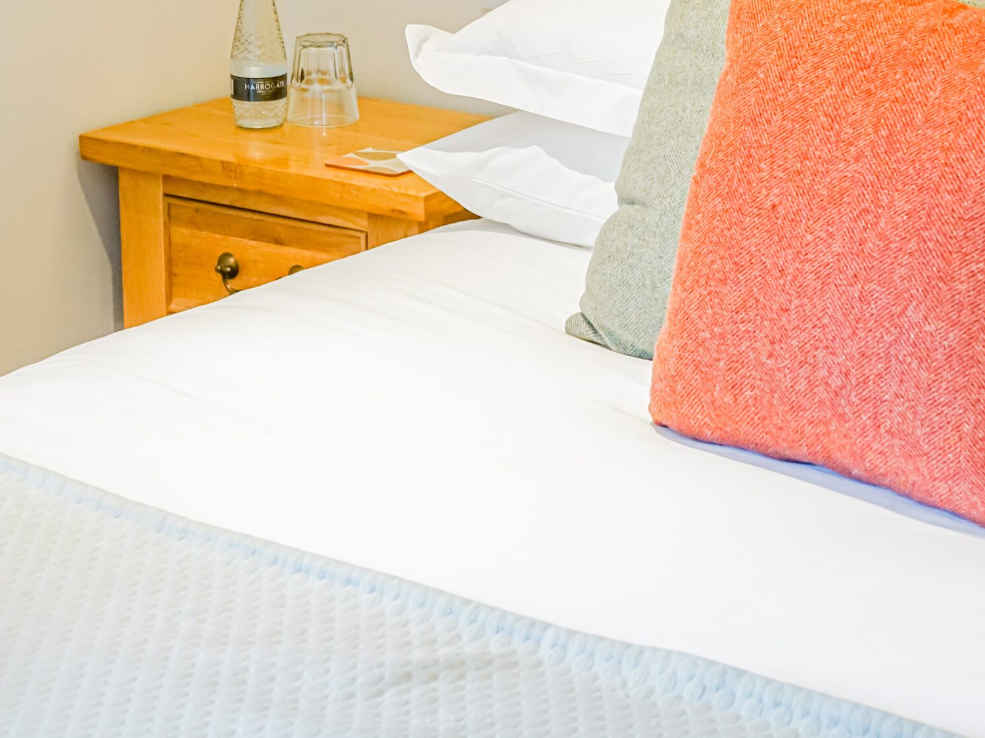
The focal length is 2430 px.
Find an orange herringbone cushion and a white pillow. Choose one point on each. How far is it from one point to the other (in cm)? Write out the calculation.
Orange herringbone cushion: pixel (918, 236), depth ≈ 183.3 cm
White pillow: pixel (586, 29), depth ≈ 234.4 cm
Difference in the image plane ≈ 33.0 cm
Depth difference = 234.4 - 183.3 = 51.1 cm
Distance = √(difference in the image plane² + depth difference²) = √(33.0² + 51.1²) = 60.8 cm
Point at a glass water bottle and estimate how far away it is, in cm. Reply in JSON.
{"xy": [258, 50], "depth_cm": 280.2}
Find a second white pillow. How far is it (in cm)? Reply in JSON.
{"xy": [527, 173], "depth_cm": 241.4}
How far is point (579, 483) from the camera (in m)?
1.884
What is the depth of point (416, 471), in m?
1.898
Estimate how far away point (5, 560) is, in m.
1.739
